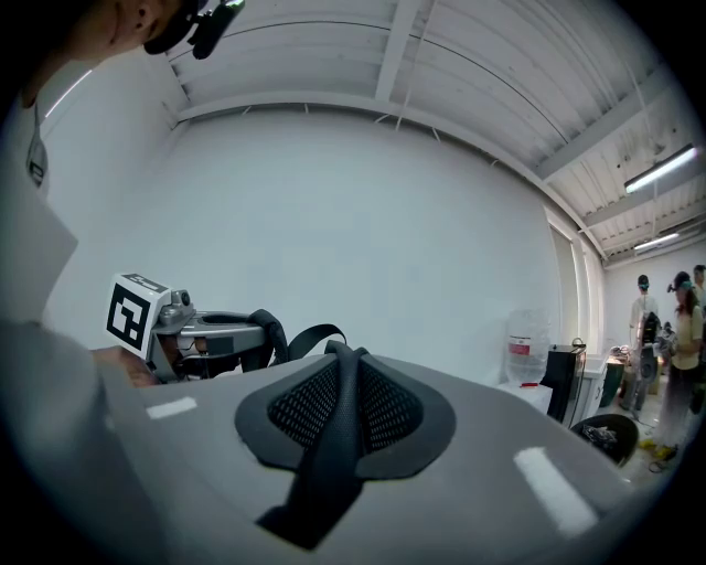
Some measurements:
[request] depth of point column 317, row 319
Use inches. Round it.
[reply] 30 inches
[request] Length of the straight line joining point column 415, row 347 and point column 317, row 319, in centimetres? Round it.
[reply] 52 centimetres
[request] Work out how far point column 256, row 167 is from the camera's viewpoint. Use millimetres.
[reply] 909 millimetres
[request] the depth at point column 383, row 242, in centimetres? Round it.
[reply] 88 centimetres
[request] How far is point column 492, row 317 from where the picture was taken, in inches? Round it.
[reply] 34 inches
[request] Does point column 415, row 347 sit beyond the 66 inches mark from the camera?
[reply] no
